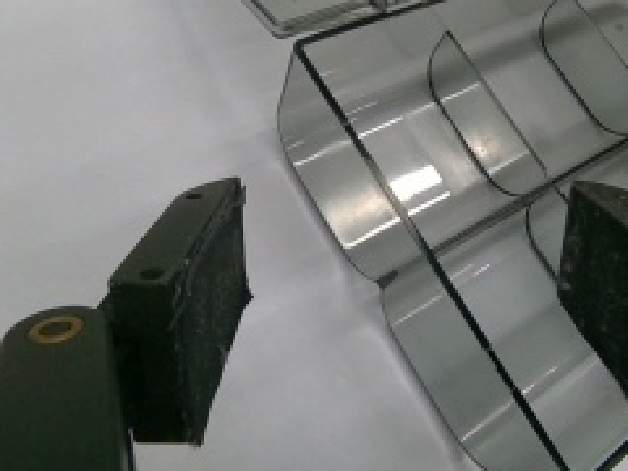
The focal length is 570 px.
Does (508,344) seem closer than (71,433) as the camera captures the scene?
No

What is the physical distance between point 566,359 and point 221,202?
13.1 cm

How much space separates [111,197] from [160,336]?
0.330ft

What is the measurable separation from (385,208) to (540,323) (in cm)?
7.8

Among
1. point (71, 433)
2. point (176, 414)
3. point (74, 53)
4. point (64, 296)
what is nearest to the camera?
point (71, 433)

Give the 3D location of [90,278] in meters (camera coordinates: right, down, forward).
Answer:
(-0.059, 0.011, 0.155)

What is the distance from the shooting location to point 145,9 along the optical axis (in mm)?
186

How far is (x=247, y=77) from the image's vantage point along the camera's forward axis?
0.609 feet

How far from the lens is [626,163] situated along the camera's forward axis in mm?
204

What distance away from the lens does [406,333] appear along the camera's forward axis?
15.6 cm

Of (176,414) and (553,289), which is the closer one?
(176,414)

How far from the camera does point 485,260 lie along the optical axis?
17.9cm

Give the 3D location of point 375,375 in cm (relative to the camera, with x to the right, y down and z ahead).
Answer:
(1.8, 4.0, 16.2)

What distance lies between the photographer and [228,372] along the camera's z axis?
0.507ft

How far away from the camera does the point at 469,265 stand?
178 mm

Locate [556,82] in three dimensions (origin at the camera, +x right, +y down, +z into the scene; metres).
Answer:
(0.094, -0.059, 0.212)

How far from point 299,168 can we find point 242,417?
7.2 cm

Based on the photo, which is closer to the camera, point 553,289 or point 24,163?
point 24,163

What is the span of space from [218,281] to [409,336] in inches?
3.16

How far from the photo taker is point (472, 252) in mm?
180

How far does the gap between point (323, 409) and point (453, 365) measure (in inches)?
1.54

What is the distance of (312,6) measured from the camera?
148 mm

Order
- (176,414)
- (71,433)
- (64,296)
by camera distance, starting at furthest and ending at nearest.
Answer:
1. (64,296)
2. (176,414)
3. (71,433)
